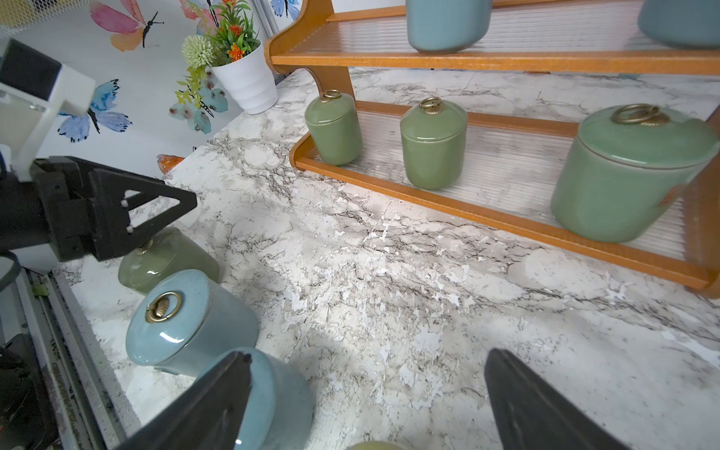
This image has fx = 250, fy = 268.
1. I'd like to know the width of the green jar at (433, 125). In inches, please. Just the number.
2.8
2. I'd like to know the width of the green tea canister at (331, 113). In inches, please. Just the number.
2.8
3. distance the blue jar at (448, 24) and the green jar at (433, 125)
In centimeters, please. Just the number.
8.3
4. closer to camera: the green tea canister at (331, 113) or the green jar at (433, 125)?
green jar
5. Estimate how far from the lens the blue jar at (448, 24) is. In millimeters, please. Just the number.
207
